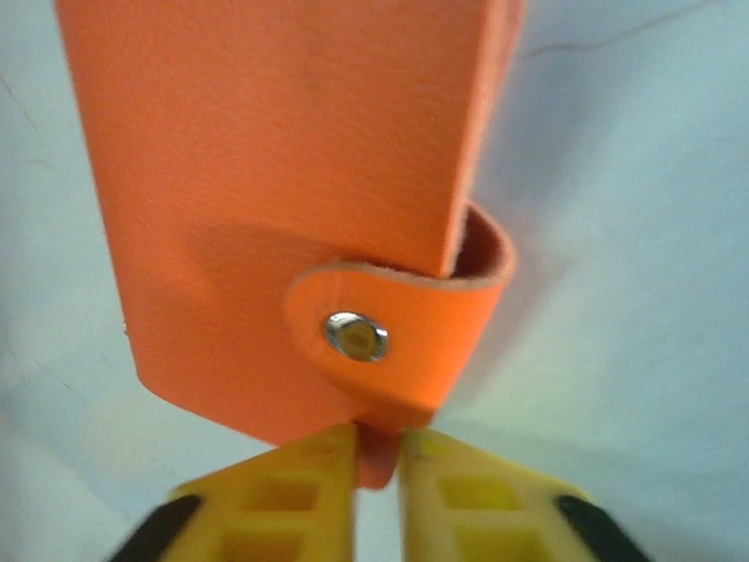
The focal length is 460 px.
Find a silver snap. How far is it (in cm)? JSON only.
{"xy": [355, 334], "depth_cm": 7.0}
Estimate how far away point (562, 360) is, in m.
0.07
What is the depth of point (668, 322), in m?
0.06
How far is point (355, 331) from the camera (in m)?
0.07
